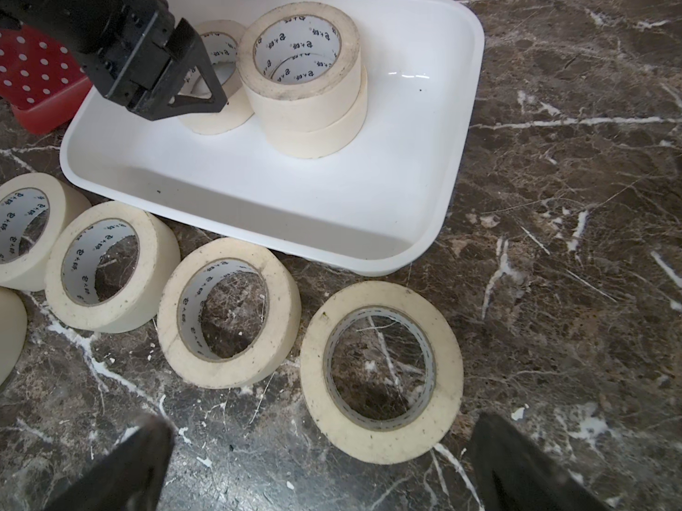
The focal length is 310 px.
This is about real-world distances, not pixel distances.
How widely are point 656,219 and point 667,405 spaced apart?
13.8 cm

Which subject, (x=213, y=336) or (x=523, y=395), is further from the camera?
(x=213, y=336)

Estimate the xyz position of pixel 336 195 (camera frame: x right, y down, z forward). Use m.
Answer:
(-0.005, -0.055, 0.311)

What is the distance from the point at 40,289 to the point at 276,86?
1.042 feet

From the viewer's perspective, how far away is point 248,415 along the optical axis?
10.25 inches

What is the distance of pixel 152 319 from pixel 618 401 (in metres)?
0.392

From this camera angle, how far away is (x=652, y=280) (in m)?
0.263

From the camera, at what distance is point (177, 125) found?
362 mm

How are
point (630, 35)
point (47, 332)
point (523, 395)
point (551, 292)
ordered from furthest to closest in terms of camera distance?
point (630, 35), point (47, 332), point (551, 292), point (523, 395)

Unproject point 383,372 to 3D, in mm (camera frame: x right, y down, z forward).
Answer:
(34, 90, 260)

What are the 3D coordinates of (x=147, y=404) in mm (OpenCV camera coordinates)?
(-174, 125, 271)

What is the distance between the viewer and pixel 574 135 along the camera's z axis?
0.309m

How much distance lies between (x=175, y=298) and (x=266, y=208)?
11.6cm

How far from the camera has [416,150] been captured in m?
0.318

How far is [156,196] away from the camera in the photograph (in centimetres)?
33.5

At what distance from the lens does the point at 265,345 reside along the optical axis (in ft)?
0.788

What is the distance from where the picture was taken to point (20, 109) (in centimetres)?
34.7

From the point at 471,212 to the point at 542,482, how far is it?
251mm

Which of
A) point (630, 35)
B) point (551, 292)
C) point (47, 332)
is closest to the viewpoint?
point (551, 292)

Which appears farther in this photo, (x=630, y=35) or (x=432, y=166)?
(x=630, y=35)

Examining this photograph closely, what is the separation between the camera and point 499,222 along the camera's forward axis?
290 millimetres

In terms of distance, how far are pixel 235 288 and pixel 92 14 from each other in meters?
0.206

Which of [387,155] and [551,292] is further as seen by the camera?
[387,155]
